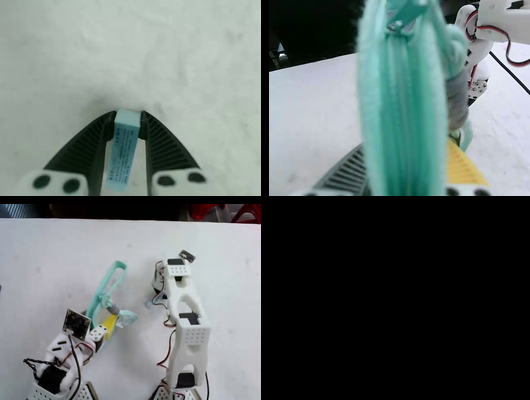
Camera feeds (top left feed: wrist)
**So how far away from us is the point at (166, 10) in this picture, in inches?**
4.3 in.

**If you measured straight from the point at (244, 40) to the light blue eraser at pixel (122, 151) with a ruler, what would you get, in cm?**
10.4 cm.

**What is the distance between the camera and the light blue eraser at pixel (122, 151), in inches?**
5.0 in.

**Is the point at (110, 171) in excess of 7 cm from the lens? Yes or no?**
Yes.

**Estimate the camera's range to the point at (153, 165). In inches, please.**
3.4 in.

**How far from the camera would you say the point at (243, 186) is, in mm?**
147 mm.

